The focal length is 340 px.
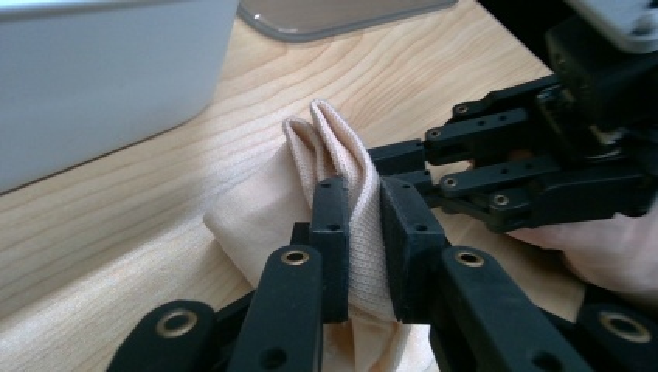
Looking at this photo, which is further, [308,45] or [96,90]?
[308,45]

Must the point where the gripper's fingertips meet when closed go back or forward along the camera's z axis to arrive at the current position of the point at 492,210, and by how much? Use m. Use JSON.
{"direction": "forward", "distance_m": 0.027}

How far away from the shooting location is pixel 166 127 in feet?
0.514

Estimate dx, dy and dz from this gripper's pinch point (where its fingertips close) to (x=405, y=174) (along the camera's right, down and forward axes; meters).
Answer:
(0.027, -0.013, 0.049)

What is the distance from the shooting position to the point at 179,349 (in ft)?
0.166

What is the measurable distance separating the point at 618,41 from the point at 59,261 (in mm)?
208

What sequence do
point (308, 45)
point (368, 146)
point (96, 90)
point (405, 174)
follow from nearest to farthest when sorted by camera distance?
point (96, 90), point (405, 174), point (368, 146), point (308, 45)

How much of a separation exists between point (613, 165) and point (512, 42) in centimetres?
35.1

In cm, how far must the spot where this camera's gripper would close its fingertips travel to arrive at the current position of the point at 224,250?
6.6

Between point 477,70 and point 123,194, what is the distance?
326mm

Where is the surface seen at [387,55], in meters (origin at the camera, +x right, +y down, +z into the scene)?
(0.048, -0.109, 0.278)

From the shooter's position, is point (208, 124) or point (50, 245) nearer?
point (50, 245)

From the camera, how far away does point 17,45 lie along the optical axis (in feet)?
0.262

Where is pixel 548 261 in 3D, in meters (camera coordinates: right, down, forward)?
(0.153, 0.052, 0.234)

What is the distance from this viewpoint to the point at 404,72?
276mm

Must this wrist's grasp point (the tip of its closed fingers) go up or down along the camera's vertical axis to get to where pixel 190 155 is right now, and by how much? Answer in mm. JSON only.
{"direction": "up", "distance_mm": 22}

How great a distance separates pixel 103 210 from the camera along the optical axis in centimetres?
13.2

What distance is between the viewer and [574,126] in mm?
143

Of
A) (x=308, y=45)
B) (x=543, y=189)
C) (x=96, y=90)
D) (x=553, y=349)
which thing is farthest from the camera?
(x=308, y=45)

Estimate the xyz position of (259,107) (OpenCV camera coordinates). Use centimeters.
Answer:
(-4.0, -4.5, 19.2)

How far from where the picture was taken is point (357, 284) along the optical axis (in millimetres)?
86

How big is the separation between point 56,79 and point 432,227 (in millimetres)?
110

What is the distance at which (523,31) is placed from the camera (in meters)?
0.440

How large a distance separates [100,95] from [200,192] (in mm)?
56

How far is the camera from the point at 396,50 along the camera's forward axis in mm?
287

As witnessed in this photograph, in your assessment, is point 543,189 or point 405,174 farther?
point 405,174

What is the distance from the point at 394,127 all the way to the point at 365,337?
17.0cm
